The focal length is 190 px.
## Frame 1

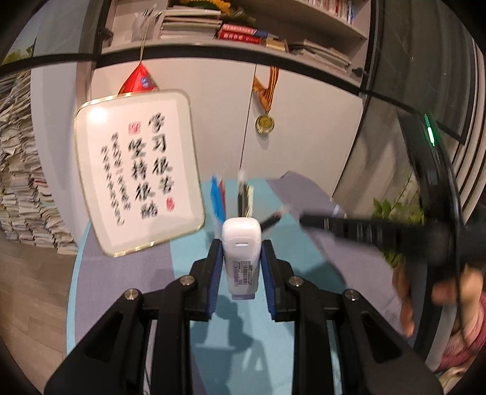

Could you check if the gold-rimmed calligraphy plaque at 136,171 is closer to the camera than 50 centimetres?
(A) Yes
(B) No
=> A
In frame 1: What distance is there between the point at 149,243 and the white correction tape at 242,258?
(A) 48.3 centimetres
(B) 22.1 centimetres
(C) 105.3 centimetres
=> B
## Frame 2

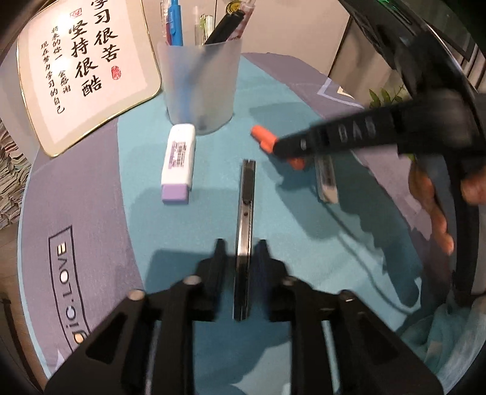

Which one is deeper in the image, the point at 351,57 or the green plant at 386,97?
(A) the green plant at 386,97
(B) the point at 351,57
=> B
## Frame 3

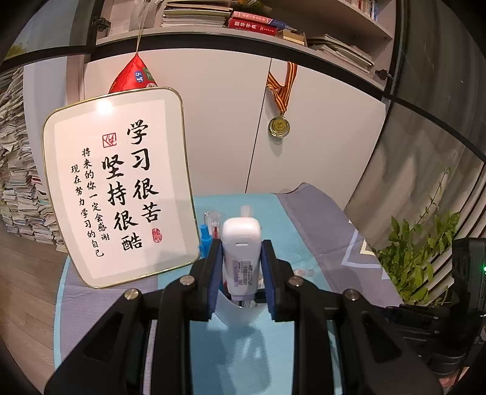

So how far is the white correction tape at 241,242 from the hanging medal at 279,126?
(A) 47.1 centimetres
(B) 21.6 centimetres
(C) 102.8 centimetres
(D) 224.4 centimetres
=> A
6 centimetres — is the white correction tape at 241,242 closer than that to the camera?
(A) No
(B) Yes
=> A
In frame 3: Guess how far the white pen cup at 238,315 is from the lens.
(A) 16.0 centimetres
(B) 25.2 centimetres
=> A
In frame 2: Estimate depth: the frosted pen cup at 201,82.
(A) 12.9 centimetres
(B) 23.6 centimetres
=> A
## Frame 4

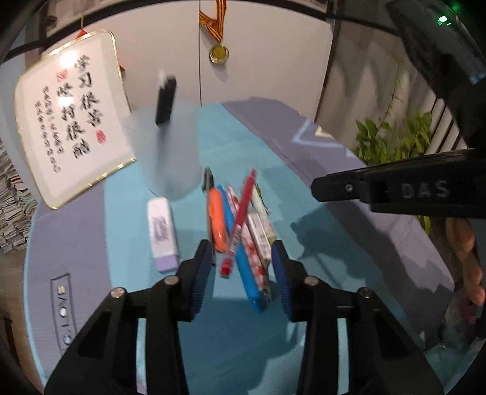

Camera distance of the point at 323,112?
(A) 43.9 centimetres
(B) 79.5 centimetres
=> B
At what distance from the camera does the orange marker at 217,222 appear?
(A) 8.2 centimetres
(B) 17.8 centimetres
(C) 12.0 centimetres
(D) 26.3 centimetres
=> B
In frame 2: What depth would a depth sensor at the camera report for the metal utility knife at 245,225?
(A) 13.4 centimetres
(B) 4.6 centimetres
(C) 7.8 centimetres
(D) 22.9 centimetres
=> A
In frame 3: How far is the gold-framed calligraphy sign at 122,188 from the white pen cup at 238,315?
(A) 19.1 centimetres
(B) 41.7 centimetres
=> A
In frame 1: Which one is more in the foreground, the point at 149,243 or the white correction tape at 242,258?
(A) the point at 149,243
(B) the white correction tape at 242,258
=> B
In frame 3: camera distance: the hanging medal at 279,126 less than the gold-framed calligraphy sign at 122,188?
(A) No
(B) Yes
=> A
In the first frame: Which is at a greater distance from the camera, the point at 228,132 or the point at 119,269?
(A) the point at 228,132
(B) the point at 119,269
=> A
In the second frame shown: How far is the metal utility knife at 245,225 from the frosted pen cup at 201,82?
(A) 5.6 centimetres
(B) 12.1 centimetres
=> B
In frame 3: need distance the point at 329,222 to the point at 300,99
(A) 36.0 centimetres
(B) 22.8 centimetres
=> A
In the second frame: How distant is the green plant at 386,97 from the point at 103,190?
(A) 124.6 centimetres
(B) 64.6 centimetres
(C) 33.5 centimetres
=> B
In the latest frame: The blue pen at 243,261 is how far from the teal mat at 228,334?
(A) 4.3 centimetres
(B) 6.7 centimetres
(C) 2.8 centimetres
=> B
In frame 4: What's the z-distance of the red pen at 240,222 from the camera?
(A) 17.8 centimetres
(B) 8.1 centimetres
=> A
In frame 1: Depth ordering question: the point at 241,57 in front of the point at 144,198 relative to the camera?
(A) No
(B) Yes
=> A
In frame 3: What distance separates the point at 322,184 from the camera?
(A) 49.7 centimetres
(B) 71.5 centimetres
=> B
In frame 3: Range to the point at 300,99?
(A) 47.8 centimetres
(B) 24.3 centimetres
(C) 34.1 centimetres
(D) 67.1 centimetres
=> A
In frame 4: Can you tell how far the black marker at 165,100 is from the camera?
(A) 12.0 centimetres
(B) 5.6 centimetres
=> A
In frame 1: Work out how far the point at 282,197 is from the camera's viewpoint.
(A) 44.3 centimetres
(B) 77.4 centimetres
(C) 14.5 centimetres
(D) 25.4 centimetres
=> A
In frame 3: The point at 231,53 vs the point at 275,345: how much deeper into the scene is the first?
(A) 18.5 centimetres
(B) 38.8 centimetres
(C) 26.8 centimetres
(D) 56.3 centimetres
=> A
